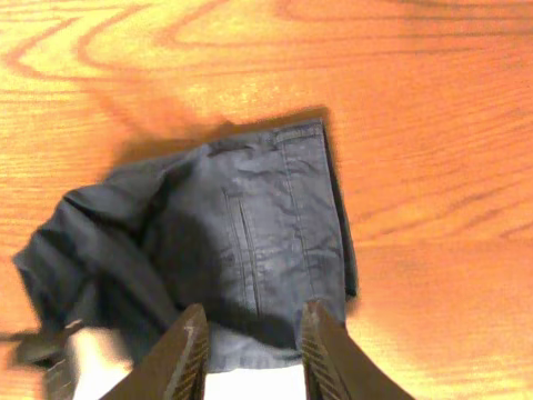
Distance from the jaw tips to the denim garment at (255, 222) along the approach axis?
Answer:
Looks like 27.7 cm.
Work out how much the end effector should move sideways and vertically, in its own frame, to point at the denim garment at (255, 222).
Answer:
It's 0.2 cm right and 11.8 cm down in the gripper's frame.
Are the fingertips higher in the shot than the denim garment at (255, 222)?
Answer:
No.
